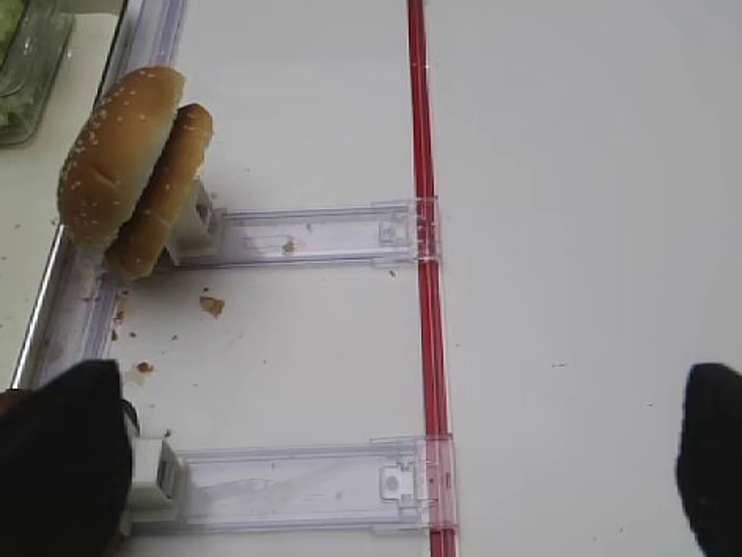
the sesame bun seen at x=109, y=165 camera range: 318 mm
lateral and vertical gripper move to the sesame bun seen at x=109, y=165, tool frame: 121 mm left and 26 mm down
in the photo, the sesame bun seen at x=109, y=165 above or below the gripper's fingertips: above
